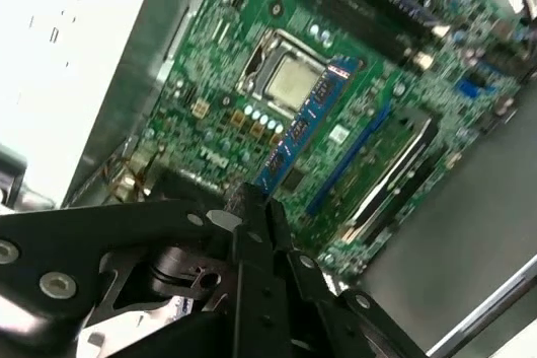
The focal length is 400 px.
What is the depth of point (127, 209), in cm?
10.5
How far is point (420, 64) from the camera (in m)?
0.290
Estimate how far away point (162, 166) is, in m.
0.335
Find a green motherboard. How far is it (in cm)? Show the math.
Pixel: (252, 55)
Opposite edges: (195, 18), (456, 162)
Span in the image = √((456 - 195)² + (162 - 18)²) = 298 px
True span ≈ 24.3 cm
Distance from the camera = focal length × true span / span in the image = 400 × 24.3 / 298 = 32.6 cm
